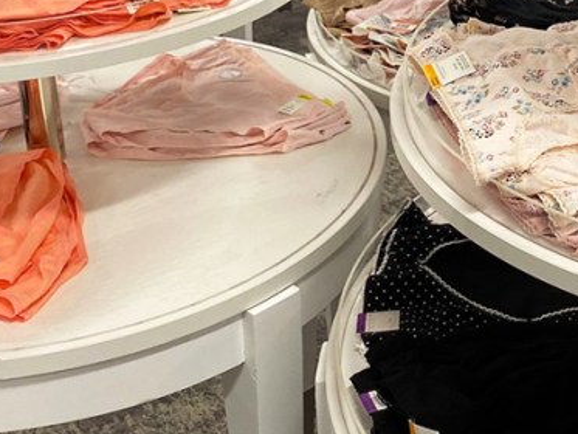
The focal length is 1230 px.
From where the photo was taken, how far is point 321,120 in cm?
201

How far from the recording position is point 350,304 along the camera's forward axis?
5.29 ft

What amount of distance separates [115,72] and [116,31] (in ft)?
2.45

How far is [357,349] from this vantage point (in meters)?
1.54

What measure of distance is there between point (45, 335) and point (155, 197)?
1.26 feet

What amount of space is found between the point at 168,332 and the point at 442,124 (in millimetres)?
432

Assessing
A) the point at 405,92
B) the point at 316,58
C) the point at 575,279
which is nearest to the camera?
the point at 575,279

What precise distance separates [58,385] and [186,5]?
20.0 inches

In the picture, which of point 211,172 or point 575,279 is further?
point 211,172

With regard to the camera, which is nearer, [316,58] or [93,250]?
[93,250]

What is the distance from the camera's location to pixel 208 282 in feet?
5.35

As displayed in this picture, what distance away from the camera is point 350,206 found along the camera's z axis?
1.79 m

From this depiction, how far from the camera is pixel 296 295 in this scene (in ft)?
5.41

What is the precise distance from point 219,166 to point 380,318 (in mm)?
491

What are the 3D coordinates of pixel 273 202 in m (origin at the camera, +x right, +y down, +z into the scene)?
(-0.02, -0.02, 1.83)

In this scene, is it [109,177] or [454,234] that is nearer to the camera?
[454,234]

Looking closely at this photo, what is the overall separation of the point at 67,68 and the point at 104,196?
38 centimetres

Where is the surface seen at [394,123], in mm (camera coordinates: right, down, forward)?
(126, -112, 1467)

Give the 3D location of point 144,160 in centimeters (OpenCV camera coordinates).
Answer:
(-23, -9, 201)

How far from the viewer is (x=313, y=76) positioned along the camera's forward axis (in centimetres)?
224

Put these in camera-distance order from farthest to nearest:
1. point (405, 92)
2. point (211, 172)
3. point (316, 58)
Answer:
point (316, 58) → point (211, 172) → point (405, 92)

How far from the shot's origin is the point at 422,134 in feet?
4.68

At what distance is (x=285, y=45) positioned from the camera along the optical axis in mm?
3957
